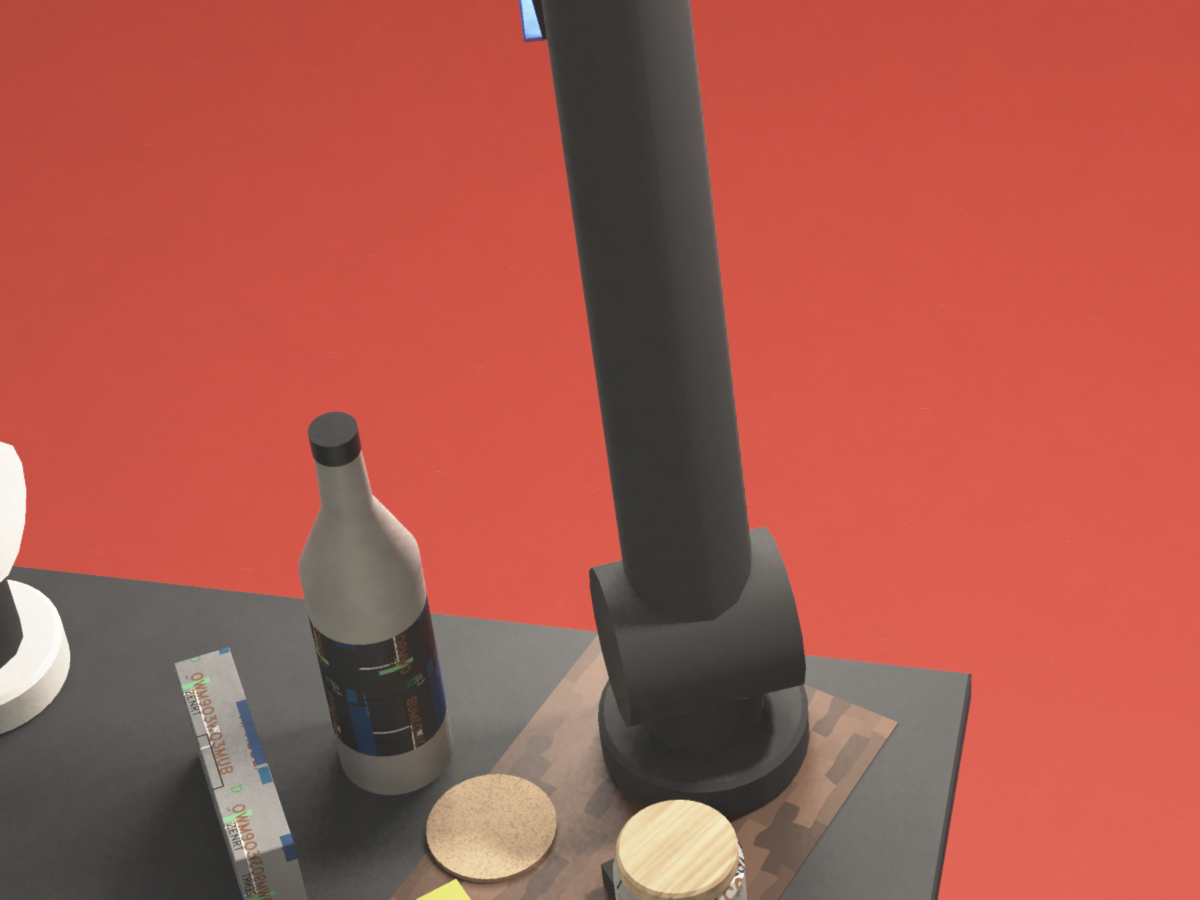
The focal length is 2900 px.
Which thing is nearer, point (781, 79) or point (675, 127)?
point (675, 127)

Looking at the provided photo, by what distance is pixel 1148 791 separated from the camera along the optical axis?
269.9 centimetres

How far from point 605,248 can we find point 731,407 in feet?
0.48

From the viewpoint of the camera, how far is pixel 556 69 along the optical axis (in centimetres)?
160.1

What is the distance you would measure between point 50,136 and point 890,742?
192.3 centimetres

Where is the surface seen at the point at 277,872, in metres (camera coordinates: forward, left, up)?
(1.784, 0.198, -0.260)

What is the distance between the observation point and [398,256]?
3323 millimetres

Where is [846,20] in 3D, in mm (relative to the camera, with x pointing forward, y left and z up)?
(3573, -304, 529)

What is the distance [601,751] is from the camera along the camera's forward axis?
192.2 cm

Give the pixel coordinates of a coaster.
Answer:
[491,828]

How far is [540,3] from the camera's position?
72.74 inches

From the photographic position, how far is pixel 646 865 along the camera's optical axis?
1.67 m

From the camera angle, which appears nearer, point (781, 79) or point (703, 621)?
point (703, 621)

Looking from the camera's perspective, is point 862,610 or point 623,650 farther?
point 862,610

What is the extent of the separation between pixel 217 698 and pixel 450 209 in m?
1.58

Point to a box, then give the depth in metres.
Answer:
[239, 779], 1.809 metres

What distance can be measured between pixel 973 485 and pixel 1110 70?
2.341ft

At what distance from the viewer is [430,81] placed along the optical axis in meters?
3.55

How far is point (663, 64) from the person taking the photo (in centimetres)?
158.0
